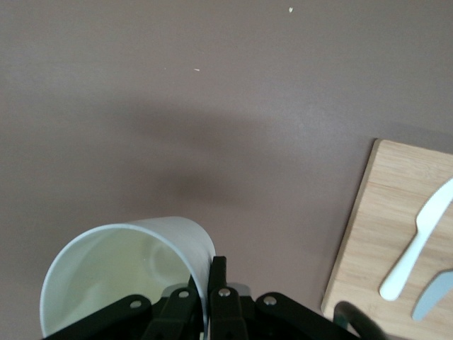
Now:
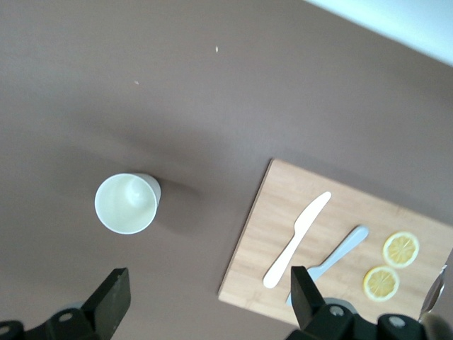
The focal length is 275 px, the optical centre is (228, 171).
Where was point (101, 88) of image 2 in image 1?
[157, 84]
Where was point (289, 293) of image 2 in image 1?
[415, 305]
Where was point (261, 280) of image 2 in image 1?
[376, 291]
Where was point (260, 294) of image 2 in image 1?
[377, 308]
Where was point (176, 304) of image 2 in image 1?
hidden
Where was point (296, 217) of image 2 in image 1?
[418, 210]
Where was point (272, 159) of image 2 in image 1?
[378, 139]
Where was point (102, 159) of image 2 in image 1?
[170, 166]
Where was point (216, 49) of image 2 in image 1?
[290, 9]
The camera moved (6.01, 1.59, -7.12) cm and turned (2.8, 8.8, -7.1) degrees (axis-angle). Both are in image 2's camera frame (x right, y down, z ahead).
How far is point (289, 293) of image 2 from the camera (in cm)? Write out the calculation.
Match in image 1: (415, 305)
Lens distortion: small
Without the rotation = (415, 305) rotated by (-2.8, -8.8, 7.1) degrees = (346, 329)
Parallax in x = 346 - 289 = 57 px
Pixels from centre = 346 - 228 = 118 px
Depth = (focal length × move right - pixels from centre × move ahead) / parallax = (275 × 6.01 - 118 × (-7.12)) / 57 = (1652.75 - (-840.16)) / 57 = 2492.91 / 57 = 43.7 cm
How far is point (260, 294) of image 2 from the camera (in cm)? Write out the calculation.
Match in image 1: (377, 308)
Lens distortion: small
Without the rotation = (377, 308) rotated by (-2.8, -8.8, 7.1) degrees = (312, 330)
Parallax in x = 312 - 260 = 52 px
Pixels from centre = 312 - 228 = 84 px
Depth = (focal length × move right - pixels from centre × move ahead) / parallax = (275 × 6.01 - 84 × (-7.12)) / 52 = (1652.75 - (-598.08)) / 52 = 2250.83 / 52 = 43.3 cm
